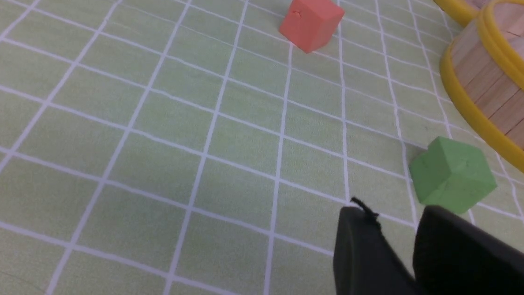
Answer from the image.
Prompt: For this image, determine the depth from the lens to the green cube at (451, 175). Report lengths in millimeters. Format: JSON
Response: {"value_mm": 281}

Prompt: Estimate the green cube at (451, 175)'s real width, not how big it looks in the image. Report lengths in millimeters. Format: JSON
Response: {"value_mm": 56}

